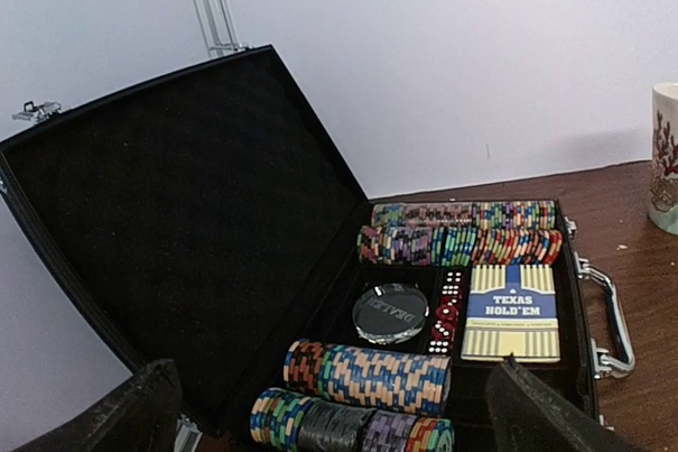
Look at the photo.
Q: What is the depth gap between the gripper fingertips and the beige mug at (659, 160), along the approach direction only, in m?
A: 0.203 m
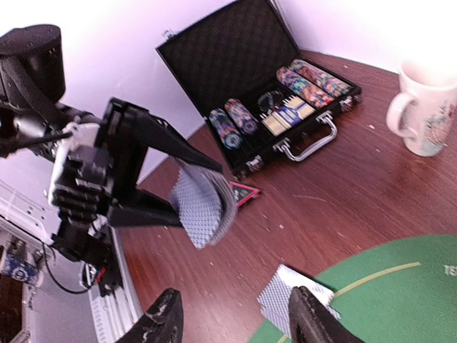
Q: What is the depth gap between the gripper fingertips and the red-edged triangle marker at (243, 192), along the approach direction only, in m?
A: 0.302 m
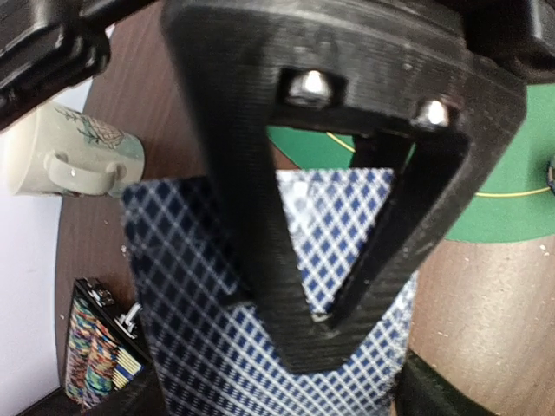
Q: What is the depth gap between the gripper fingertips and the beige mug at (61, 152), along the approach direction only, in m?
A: 0.125 m
